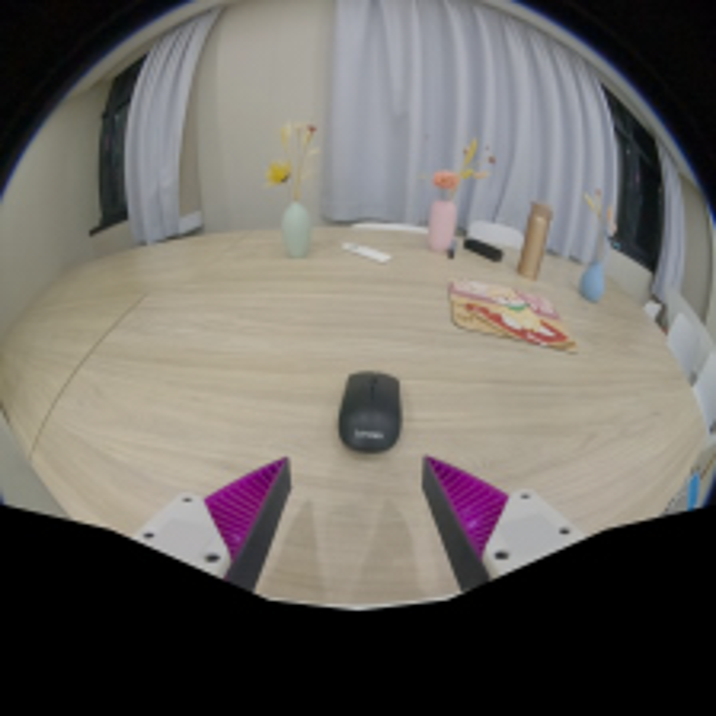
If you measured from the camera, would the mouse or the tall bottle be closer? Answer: The mouse.
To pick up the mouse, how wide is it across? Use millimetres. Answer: 55 millimeters.
